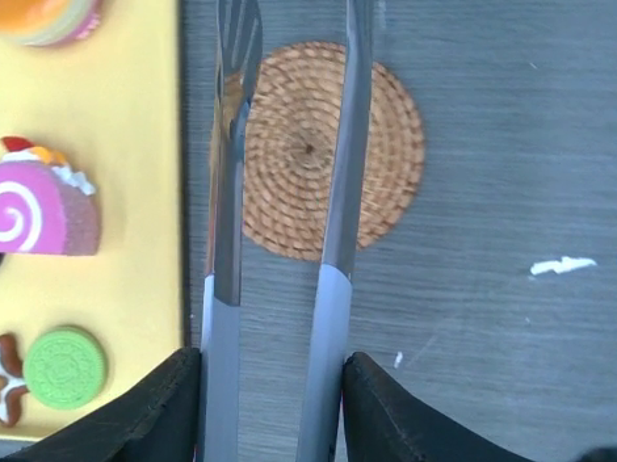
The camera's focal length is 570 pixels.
### can you tell me if the orange donut located at x=38, y=7 is down or up from the green disc cookie located at x=64, y=361 in the picture?
up

### Is the green disc cookie located at x=64, y=361 too broad to fit between fingers with a 10 centimetres opening? Return a boolean.
false

### left or right: which way must the green disc cookie located at x=64, y=361 shift to be centred horizontally in the frame?
right

### right or left: to end up in the horizontal centre of the frame, which way does the orange donut located at x=38, y=7 move?
right

